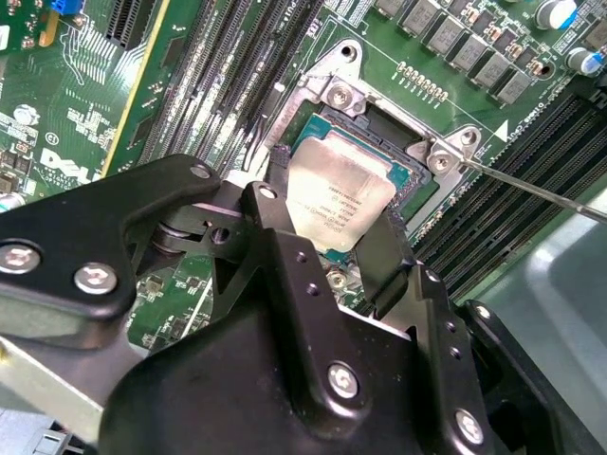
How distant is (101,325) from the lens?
0.192ft

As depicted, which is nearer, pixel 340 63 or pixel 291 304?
pixel 291 304

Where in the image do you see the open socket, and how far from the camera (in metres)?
(341, 95), 0.131 metres

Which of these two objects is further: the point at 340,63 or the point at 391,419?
the point at 340,63

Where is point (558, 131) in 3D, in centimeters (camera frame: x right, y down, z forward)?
(9.6, -3.5, 14.0)

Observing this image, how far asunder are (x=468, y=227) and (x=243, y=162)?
9.9 cm

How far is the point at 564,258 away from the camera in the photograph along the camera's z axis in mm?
159

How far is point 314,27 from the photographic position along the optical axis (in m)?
0.124

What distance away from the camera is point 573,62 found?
0.125 m

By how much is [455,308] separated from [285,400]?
0.075m

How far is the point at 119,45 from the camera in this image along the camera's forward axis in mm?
120

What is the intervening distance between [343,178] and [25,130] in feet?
0.416

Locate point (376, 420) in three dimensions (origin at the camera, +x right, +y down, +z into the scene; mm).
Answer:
(13, 34, 65)

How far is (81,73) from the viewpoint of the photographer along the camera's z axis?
0.135 metres

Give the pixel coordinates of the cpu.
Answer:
[341, 194]

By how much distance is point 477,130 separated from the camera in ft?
0.460

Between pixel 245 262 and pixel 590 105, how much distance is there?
13.3 cm

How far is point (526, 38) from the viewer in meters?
0.124

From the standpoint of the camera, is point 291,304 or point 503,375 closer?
point 291,304
